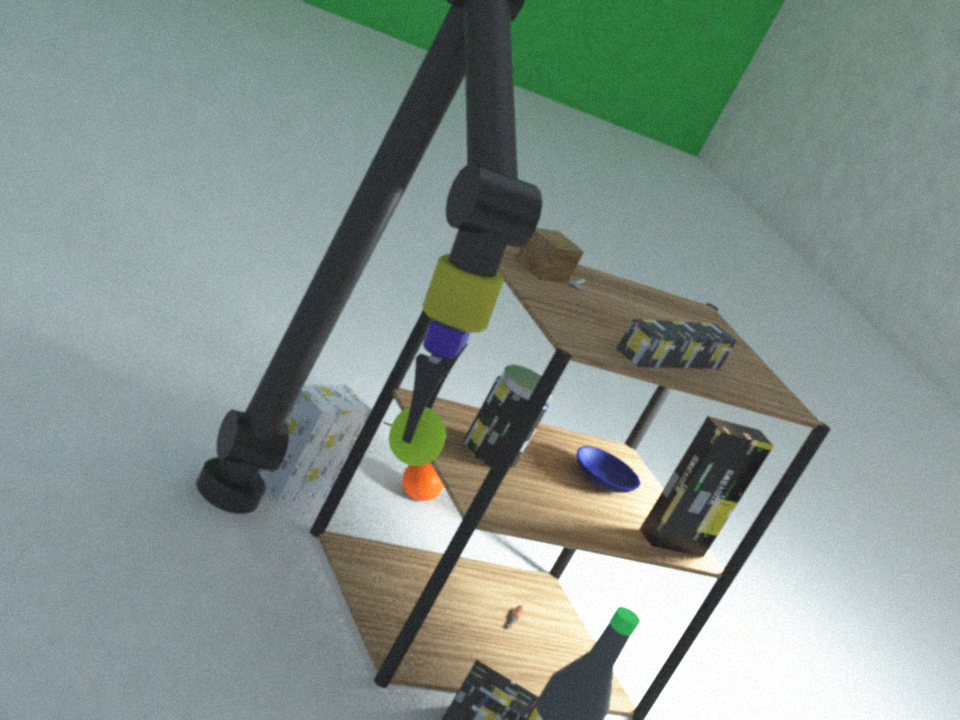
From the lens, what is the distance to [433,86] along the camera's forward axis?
1.893 meters

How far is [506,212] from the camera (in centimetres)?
161.8

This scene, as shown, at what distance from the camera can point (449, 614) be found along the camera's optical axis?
215.9 centimetres

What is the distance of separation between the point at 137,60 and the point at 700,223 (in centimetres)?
193.6

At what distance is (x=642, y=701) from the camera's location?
2.150 m

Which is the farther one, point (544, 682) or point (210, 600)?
point (544, 682)

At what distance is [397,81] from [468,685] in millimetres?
3043

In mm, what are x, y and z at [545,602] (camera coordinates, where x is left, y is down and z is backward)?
(-96, 356, -2314)

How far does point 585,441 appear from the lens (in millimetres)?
2251

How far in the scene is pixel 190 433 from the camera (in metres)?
2.277

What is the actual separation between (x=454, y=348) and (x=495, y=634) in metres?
0.646

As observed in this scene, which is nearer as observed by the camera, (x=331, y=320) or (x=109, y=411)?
(x=331, y=320)

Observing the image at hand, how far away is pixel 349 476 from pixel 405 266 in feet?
3.985

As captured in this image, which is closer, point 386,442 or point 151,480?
point 151,480

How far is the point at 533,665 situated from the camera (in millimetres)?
2145

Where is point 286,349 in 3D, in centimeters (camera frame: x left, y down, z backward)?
(25.3, -1.4, -205.7)

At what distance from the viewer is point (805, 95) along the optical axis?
533.4cm
